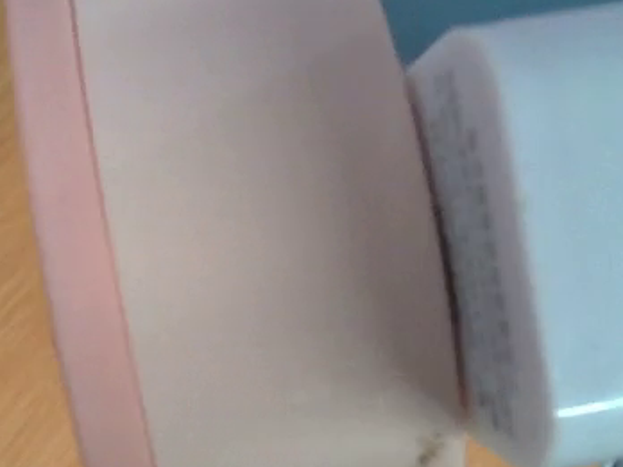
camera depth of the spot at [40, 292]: 28.8 cm
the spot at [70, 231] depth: 4.5 cm
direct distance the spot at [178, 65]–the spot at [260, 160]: 0.9 cm
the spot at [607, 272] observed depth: 4.0 cm
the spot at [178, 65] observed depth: 4.8 cm
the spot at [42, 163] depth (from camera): 4.6 cm
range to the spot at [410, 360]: 4.9 cm
